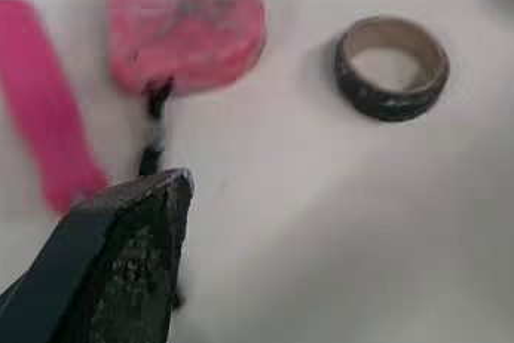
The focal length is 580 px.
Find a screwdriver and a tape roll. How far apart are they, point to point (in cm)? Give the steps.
Screwdriver: at (39, 97), depth ≈ 18.5 cm
Tape roll: at (391, 67), depth ≈ 21.2 cm
Offset in the image plane ≈ 11.6 cm
Depth offset = 21.2 − 18.5 = 2.7 cm
Straight-line distance = √(offset in the image plane² + depth offset²) = √(11.6² + 2.7²) = 11.9 cm
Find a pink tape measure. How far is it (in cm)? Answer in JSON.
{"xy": [181, 23], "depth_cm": 20.3}
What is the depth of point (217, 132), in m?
0.19
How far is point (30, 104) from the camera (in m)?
0.18
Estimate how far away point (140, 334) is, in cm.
7.7
